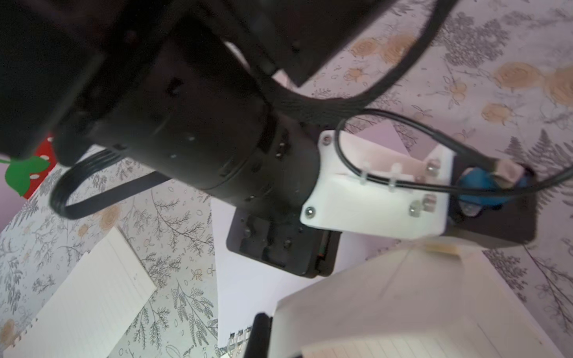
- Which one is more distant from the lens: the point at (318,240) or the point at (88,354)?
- the point at (88,354)
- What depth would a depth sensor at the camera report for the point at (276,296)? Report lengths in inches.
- around 9.5 inches
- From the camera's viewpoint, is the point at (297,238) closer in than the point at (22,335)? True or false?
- true
